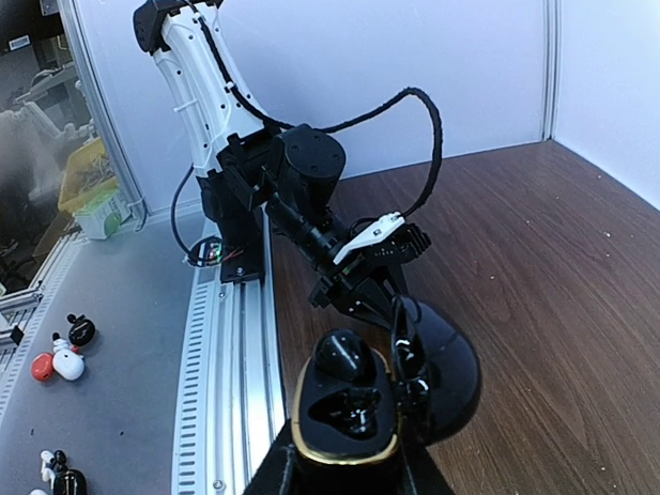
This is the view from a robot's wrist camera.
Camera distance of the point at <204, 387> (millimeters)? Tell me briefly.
Looks like 384mm.
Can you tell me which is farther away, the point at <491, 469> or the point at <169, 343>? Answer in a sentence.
My answer is the point at <169, 343>.
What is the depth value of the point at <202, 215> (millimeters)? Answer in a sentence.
It's about 710mm away.
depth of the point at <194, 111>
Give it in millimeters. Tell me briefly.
About 432mm from the camera.
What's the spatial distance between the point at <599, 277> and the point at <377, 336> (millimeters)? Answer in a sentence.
I'd say 323mm.
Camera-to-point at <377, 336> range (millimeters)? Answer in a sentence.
The camera is 410mm from the point at <377, 336>.
